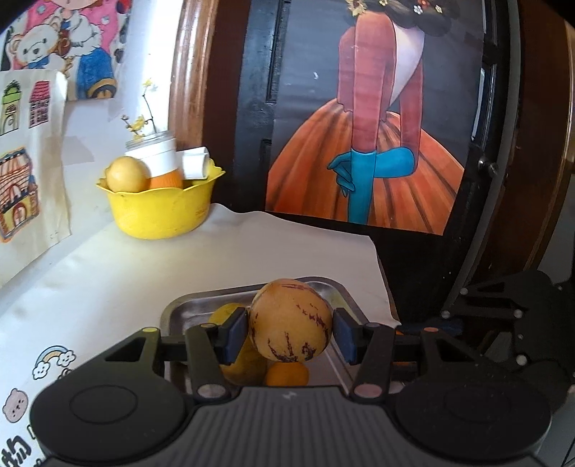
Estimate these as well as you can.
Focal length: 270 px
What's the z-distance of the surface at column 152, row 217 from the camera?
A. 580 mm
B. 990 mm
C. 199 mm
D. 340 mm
D
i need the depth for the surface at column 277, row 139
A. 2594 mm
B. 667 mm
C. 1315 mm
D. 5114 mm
B
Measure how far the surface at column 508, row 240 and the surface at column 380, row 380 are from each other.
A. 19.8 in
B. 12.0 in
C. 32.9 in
C
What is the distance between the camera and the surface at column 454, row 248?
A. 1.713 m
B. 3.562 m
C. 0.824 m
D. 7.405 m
C
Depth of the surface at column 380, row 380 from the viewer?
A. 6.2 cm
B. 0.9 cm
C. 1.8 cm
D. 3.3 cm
A
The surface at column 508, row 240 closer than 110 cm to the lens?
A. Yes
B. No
A
